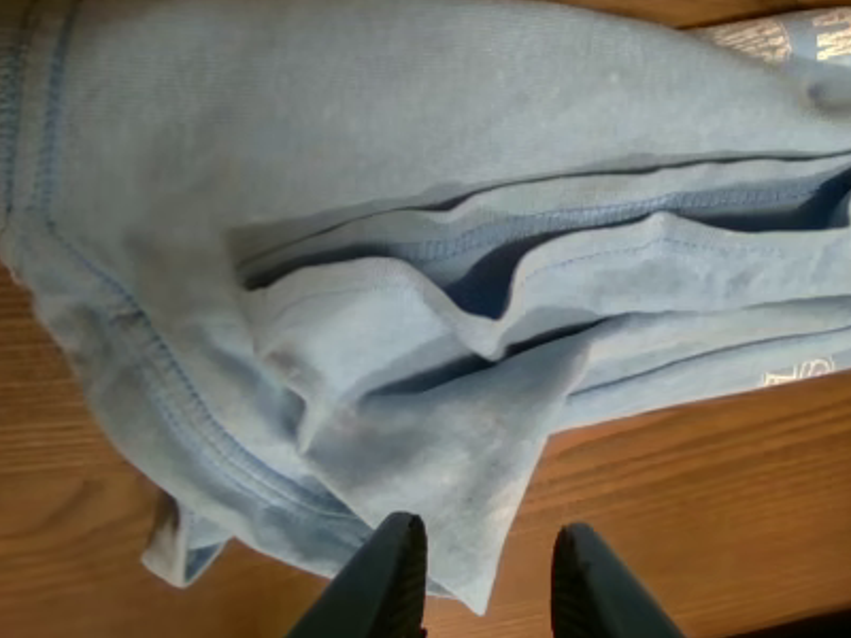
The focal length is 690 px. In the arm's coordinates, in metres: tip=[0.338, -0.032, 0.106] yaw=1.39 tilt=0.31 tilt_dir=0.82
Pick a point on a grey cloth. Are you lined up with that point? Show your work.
Grey cloth: pixel (409, 228)
Going straight down, the gripper lands at: (389, 221)
Error right in the picture ≈ 0.004 m
Error up in the picture ≈ -0.002 m
Picture right, in the arm's axes = (cos(yaw), sin(yaw)) = (cos(1.39), sin(1.39)) = (0.180, 0.984)
Picture up, in the arm's axes = (-sin(yaw), cos(yaw)) = (-0.984, 0.180)
Move = error right × picture right + error up × picture up = 0.004 × (0.180, 0.984) + (-0.002) × (-0.984, 0.180) = (0.003, 0.004) m
Goal = tip + move = (0.338, -0.032) + (0.003, 0.004) = (0.341, -0.028) m
Length of the move = √(0.003² + 0.004²) = 0.005 m
Lined up (within 0.02 m)? 0.005 < 0.02, so yes
